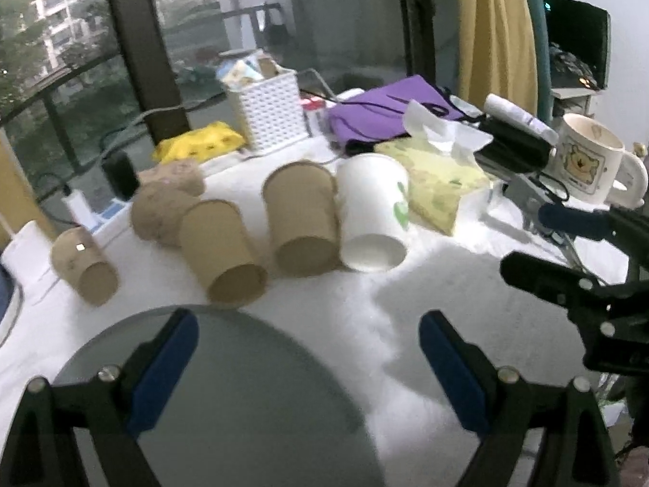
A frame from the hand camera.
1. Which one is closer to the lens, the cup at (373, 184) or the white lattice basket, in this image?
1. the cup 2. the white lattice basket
1
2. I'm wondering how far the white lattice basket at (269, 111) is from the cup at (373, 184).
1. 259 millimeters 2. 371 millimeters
1
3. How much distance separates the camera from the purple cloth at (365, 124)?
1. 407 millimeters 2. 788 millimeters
1
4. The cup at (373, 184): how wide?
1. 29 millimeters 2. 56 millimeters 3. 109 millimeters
2
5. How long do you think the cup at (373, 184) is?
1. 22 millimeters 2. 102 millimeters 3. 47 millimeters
2
